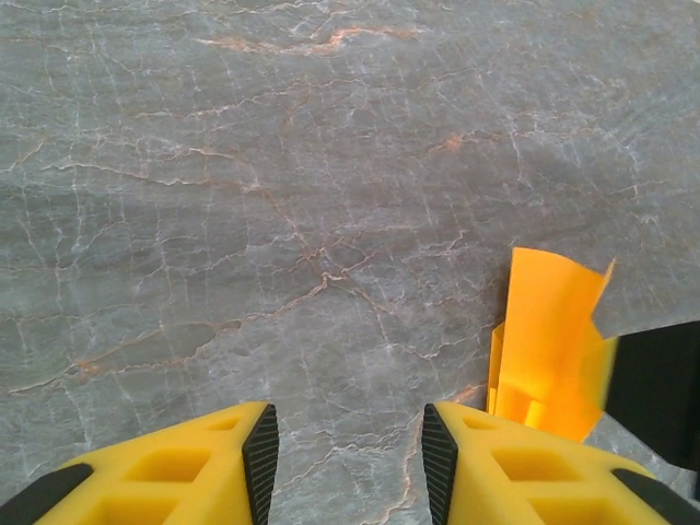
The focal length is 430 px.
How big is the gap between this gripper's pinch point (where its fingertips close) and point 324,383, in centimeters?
13.4

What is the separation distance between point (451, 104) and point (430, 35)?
2.66 inches

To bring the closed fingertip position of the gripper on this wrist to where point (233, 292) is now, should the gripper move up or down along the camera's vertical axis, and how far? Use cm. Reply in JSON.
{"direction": "up", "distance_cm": 2.0}

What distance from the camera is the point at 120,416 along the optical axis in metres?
0.186

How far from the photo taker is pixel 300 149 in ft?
0.874

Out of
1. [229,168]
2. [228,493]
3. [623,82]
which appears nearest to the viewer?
[228,493]

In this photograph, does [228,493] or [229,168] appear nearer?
[228,493]

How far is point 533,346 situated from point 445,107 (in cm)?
18.6

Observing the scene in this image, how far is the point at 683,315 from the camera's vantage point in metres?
0.353

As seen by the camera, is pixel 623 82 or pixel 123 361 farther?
pixel 623 82

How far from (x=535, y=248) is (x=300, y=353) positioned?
19.5 cm

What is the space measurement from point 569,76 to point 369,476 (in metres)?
0.400

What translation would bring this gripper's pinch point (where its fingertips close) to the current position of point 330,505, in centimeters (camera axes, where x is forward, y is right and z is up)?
(11.3, -0.8, -8.2)

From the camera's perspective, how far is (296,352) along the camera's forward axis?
0.736 feet

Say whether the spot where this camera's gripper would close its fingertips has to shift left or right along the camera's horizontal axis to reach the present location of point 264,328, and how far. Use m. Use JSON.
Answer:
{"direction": "left", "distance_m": 0.043}

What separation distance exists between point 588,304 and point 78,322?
30.7 cm

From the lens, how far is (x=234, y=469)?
0.066m

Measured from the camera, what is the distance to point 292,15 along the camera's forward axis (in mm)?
300

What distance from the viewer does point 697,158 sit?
1.467 ft

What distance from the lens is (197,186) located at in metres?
0.234

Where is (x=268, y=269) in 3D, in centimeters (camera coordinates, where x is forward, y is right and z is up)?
(23.3, -4.1, -0.3)

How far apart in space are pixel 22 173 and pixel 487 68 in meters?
0.342

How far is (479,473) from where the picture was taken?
0.062m

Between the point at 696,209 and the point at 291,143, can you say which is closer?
the point at 291,143

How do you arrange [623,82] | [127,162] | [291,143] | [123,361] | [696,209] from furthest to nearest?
[623,82], [696,209], [291,143], [127,162], [123,361]

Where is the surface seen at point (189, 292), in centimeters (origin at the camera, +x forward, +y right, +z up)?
(21.4, -7.7, -1.4)

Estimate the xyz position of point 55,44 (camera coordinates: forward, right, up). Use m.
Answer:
(0.230, -0.156, 0.118)
